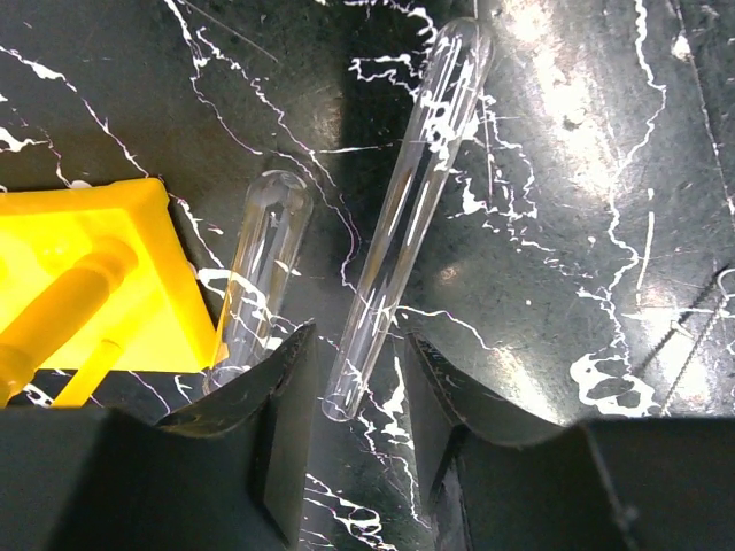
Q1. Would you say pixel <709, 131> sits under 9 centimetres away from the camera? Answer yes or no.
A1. No.

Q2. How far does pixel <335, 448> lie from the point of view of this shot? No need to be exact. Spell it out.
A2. Twenty-two centimetres.

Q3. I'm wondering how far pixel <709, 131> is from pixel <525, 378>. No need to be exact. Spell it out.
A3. Ten centimetres.

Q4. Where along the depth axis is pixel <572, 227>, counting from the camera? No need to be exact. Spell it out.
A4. Fourteen centimetres.

